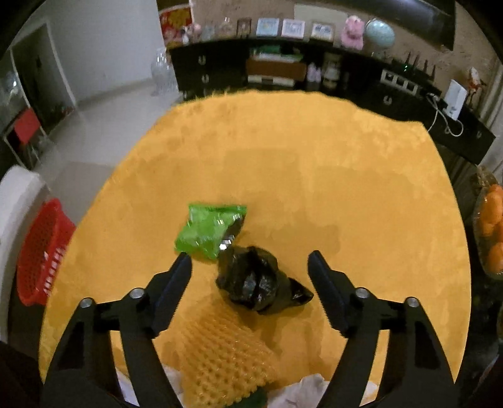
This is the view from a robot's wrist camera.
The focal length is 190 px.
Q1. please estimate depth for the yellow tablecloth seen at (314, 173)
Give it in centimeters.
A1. 22.5 centimeters.

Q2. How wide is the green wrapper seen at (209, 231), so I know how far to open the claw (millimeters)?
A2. 50 millimeters.

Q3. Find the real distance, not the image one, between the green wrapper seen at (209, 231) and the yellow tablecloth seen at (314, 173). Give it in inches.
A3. 5.6 inches.

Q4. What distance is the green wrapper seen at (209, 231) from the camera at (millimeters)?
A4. 168 millimeters.

